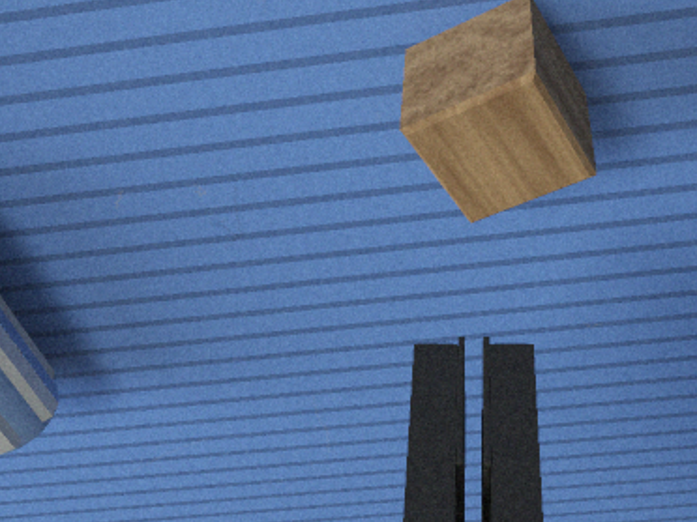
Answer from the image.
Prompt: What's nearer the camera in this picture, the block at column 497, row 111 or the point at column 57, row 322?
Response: The block at column 497, row 111

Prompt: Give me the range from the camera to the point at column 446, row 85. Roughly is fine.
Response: Roughly 0.15 meters

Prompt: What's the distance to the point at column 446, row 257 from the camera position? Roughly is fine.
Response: Roughly 0.21 meters

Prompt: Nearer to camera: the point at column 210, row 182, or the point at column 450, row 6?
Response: The point at column 450, row 6

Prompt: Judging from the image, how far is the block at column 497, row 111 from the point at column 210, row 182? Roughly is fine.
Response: Roughly 0.07 meters

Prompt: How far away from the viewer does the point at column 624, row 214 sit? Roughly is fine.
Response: Roughly 0.19 meters

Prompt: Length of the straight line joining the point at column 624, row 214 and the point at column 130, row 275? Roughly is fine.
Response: Roughly 0.11 meters

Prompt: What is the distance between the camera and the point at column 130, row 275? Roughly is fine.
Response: Roughly 0.22 meters

